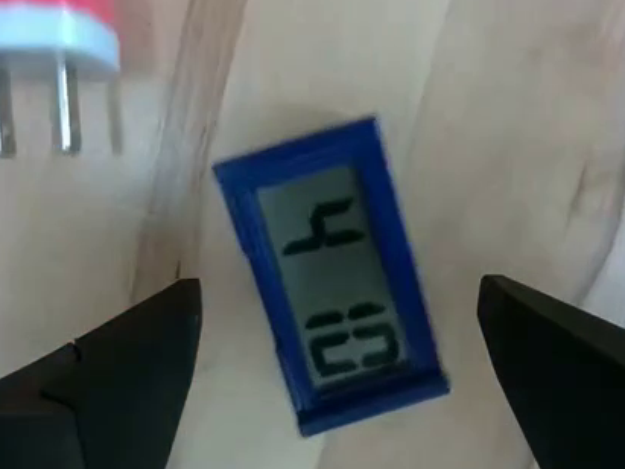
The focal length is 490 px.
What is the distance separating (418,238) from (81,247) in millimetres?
86

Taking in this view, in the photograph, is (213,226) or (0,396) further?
(213,226)

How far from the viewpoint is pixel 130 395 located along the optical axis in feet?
0.238

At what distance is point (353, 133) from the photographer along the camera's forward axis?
110 millimetres

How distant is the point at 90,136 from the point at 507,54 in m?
0.105

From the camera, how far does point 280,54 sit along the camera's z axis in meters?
0.119

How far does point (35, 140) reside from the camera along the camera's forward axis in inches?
4.60

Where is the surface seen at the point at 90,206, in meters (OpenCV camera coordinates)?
(-0.055, -0.007, 0.121)

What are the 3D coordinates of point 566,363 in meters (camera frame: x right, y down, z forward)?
(0.040, 0.020, 0.078)

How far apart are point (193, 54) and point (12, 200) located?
5.7 centimetres

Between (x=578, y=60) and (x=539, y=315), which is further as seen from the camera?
(x=578, y=60)

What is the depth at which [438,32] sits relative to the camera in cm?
12.2

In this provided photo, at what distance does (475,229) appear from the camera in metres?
0.132

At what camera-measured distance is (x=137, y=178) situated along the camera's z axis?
121mm

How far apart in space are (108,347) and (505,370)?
72 millimetres

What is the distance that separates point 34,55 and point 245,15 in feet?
0.162

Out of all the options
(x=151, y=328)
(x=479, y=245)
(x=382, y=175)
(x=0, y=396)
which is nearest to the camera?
(x=0, y=396)

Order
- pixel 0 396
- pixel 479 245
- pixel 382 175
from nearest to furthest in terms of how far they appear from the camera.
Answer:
pixel 0 396
pixel 382 175
pixel 479 245

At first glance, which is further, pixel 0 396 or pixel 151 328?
pixel 151 328

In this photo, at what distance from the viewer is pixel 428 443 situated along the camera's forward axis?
142 millimetres

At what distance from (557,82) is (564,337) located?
3.05 inches

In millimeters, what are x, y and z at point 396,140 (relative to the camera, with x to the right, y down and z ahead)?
(21, -24, 126)

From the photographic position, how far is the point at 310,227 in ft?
0.371
